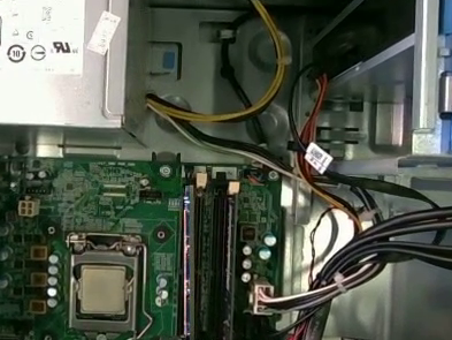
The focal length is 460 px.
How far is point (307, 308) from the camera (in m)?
0.251
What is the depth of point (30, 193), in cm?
31.1
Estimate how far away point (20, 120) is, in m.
0.169
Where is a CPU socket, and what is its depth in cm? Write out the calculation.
Position in the image: (108, 263)
Endpoints: (102, 330), (107, 234)
Span in pixels = sqrt((107 - 102)^2 + (330 - 234)^2) = 96 px
True span: about 6.5 cm
Distance from the camera = focal length * true span / span in pixels = 460 * 6.5 / 96 = 31.1 cm
